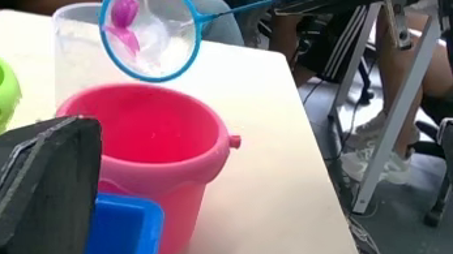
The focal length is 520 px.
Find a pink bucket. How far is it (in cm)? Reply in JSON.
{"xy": [167, 145], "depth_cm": 35.7}
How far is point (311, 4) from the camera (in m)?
0.39
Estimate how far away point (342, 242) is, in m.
0.40
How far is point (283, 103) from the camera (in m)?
0.51
